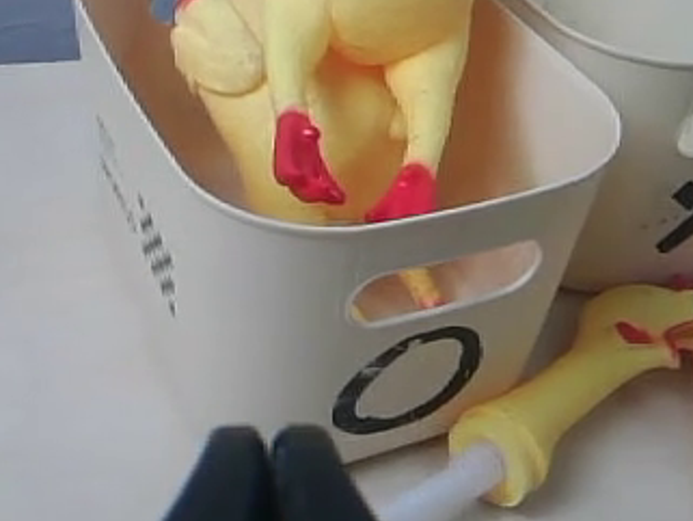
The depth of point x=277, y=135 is 0.378 meters.
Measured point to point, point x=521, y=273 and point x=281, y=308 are 0.127 meters apart.
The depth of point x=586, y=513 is 0.456 meters.
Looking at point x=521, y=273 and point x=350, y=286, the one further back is point x=521, y=273.
